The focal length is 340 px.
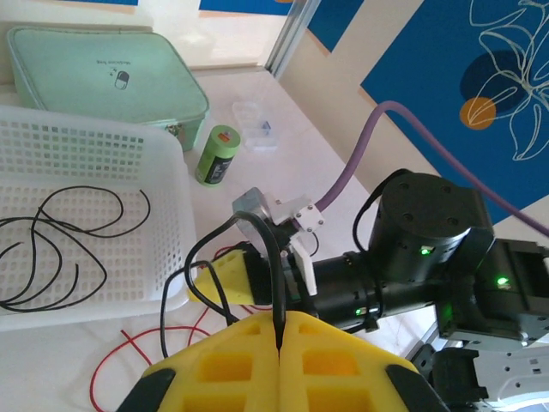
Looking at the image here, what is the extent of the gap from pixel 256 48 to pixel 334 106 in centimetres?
24.8

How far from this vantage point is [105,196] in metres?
0.497

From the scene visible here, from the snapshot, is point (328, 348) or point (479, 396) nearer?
point (328, 348)

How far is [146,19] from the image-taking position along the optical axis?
24.19 inches

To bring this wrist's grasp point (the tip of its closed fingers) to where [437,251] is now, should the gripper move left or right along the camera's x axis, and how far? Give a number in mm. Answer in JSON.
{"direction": "right", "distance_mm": 100}

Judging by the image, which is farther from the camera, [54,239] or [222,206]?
[222,206]

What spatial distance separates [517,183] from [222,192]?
0.541 metres

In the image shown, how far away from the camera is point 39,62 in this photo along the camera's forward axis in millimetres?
478

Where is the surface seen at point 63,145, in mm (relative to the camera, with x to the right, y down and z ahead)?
(-282, -80, 447)

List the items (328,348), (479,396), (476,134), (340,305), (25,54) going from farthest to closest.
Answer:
1. (476,134)
2. (25,54)
3. (479,396)
4. (340,305)
5. (328,348)

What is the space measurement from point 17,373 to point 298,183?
521mm

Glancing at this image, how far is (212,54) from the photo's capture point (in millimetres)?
782

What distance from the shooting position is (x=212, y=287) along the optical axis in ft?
0.988

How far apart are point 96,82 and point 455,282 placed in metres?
0.535

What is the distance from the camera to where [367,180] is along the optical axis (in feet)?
2.773

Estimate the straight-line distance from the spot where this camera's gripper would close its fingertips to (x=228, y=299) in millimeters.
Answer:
225

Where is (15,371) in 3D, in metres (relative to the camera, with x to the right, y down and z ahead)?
(-0.276, 0.176, 0.355)

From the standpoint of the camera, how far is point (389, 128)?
76.2cm

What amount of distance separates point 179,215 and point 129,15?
40.9 centimetres

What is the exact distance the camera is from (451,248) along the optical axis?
8.29 inches

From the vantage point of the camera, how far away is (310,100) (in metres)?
0.899

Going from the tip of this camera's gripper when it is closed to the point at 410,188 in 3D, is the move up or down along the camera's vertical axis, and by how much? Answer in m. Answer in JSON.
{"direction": "up", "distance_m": 0.046}

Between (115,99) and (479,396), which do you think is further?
(115,99)

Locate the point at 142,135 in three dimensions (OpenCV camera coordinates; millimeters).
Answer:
(-186, -99, 472)

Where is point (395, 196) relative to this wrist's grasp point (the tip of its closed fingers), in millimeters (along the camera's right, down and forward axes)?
(78, -41, 129)

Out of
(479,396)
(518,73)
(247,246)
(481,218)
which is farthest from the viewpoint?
(518,73)

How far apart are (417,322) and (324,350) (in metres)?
0.640
